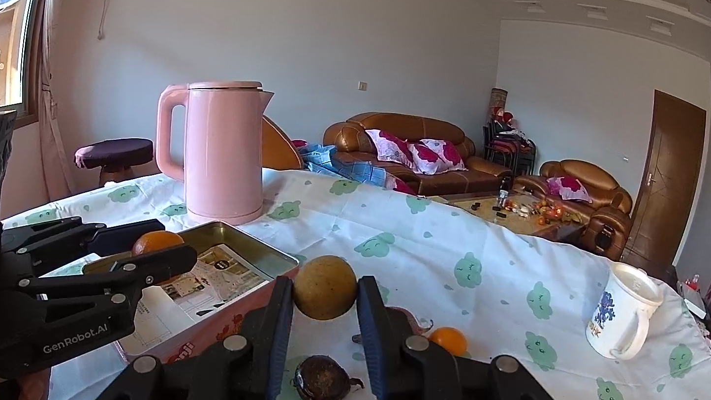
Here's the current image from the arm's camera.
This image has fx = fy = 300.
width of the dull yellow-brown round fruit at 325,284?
0.024 m.

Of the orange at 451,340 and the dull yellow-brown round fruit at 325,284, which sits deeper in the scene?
The orange.

